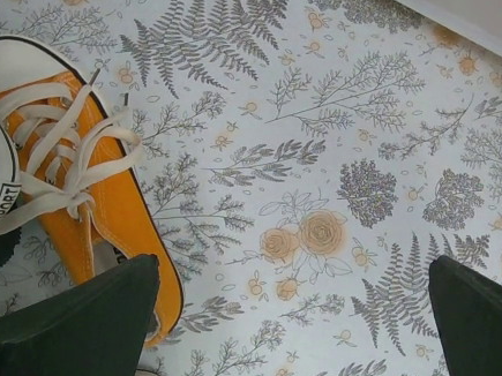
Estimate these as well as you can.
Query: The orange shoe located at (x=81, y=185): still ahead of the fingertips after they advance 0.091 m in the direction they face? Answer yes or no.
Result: yes
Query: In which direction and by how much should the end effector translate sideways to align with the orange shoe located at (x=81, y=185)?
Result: left 13.8 cm
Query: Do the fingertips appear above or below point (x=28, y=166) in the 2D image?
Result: below
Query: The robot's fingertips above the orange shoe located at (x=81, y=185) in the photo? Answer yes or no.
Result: no
